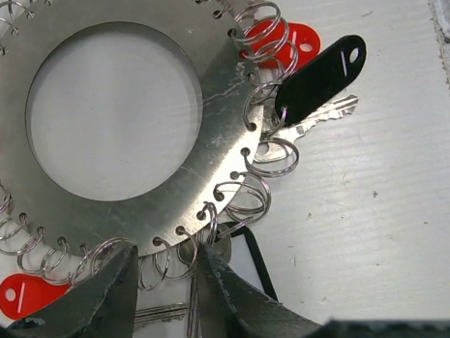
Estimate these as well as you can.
To place the black tag near column 309, row 87 at the red tag near column 25, row 294, the robot would have to move it horizontally to the left in the image.
The red-tagged key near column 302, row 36 lies, in relation to the red tag near column 25, row 294, on the right side of it in the image.
In this shot, the vertical image direction of the black tag near column 309, row 87 with respect to the red tag near column 25, row 294 is up.
In this shot, the vertical image direction of the red tag near column 25, row 294 with respect to the red-tagged key is down.
